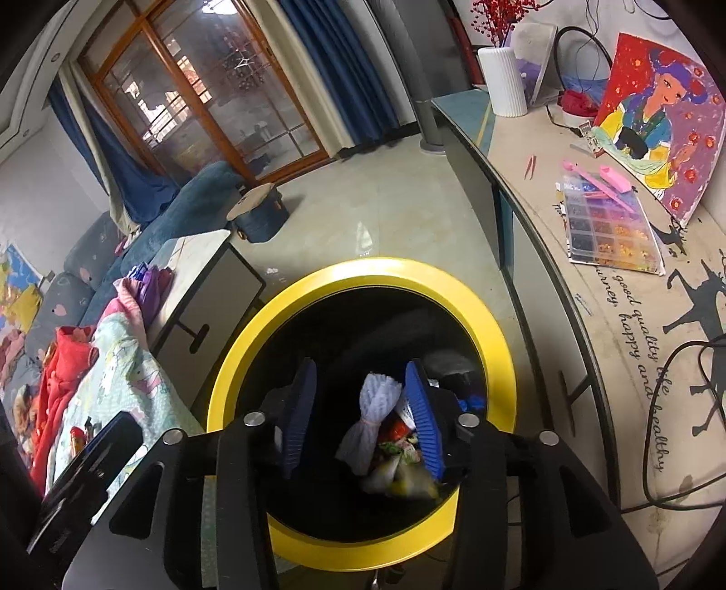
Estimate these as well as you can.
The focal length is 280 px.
The low cabinet at (209, 282) — depth? No need to be exact. Don't use digits.
=> seventy-six centimetres
Compare the depth of the point at (442, 160) and the white vase at (502, 82). Which is farther?
=> the point at (442, 160)
I need to know: is the point at (269, 231) over 300 centimetres from the camera?
=> no
How far is the point at (251, 158) from where the picture was taken? No need to be exact. Don't use digits.
=> two hundred twelve centimetres
How far does the point at (435, 428) lie from the point of view of this shot? No need to be exact. Don't use digits.
=> seven centimetres
Along the viewing direction, how far away is the point at (595, 335)? No need to be exact. Don't use digits.
=> twenty centimetres
Could you tell me how far apart the white vase at (502, 82) and the low cabinet at (209, 282) really are? No need to be exact. Don't use digits.
=> ninety-nine centimetres
What depth does the camera see the point at (170, 178) at? No need to be exact. Don't use digits.
=> two hundred two centimetres
